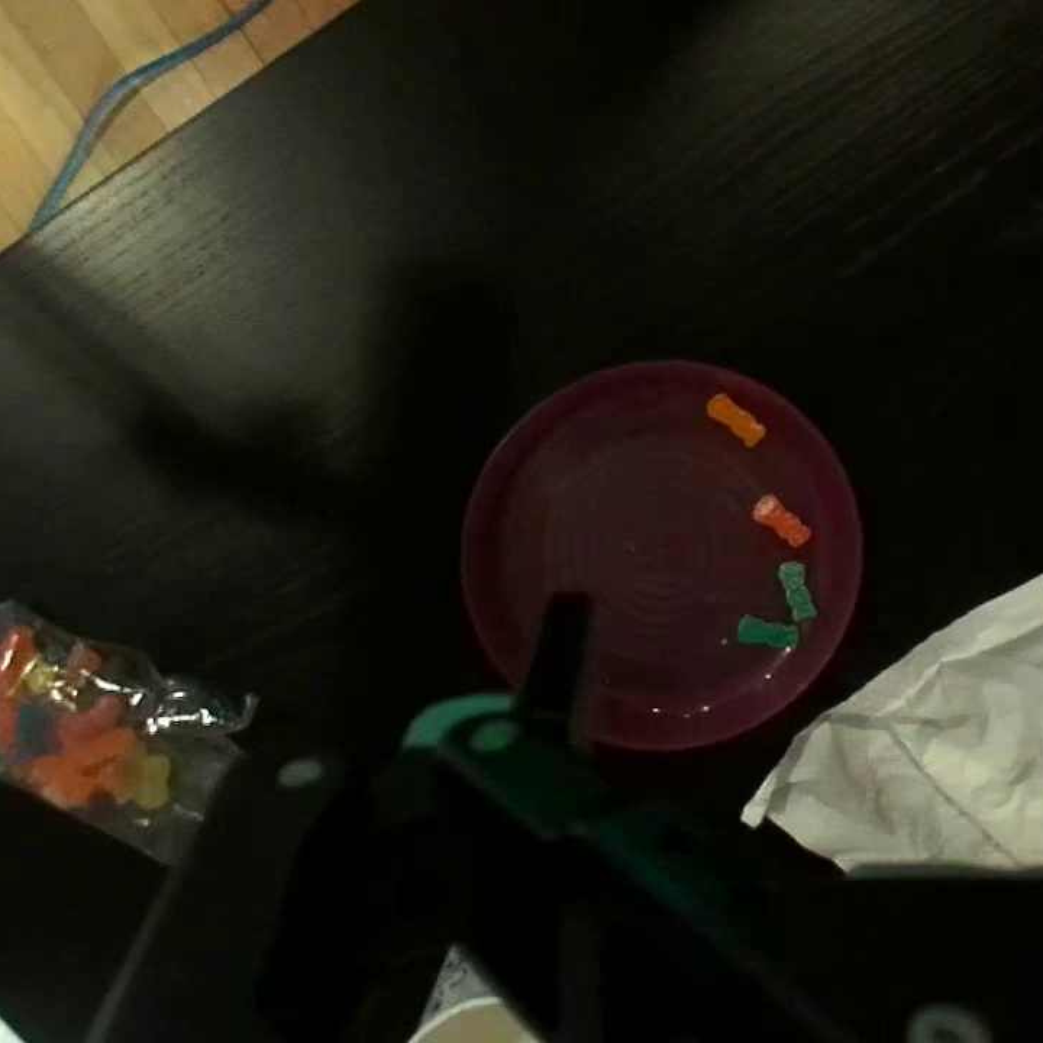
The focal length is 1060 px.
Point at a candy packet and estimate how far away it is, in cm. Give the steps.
Pixel: (83, 725)
Edge pixels: (55, 809), (127, 647)
Size in pixels = √((127 - 55)² + (809 - 647)²) = 177 px
Actual size ≈ 8.5 cm
Depth = focal length · actual size / size in pixels = 1060 · 8.5 / 177 = 50.9 cm
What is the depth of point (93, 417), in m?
0.477
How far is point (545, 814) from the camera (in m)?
0.099
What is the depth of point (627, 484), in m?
0.498
